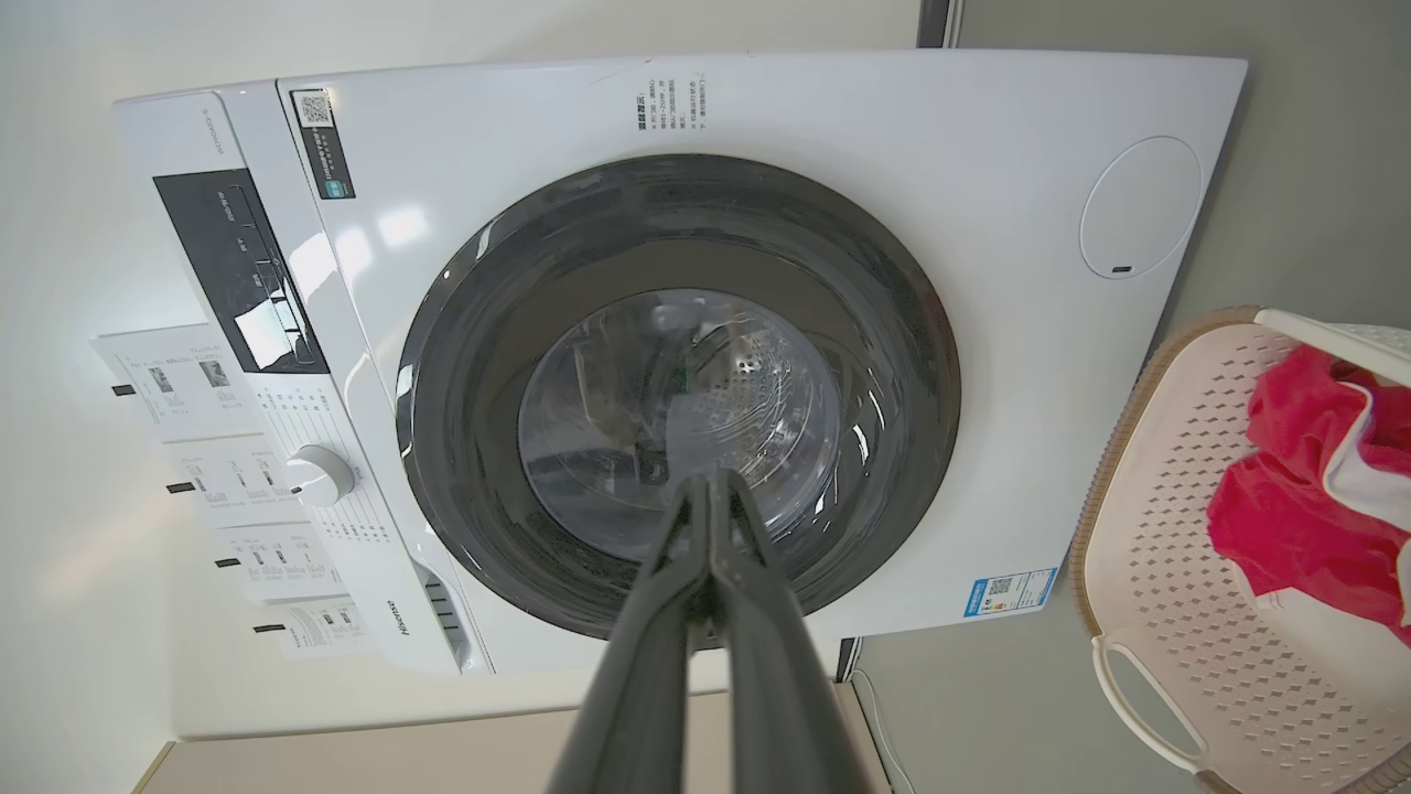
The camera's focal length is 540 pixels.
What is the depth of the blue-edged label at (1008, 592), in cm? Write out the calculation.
True span: about 9.2 cm
Edges: (969, 599), (1050, 586)
Apparent span = sqrt((1050 - 969)^2 + (599 - 586)^2) = 82 px
Distance from the camera = focal length * true span / apparent span = 540 * 9.2 / 82 = 60.6 cm
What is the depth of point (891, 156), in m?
0.354
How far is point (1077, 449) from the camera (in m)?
0.496
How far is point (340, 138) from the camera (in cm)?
34.3
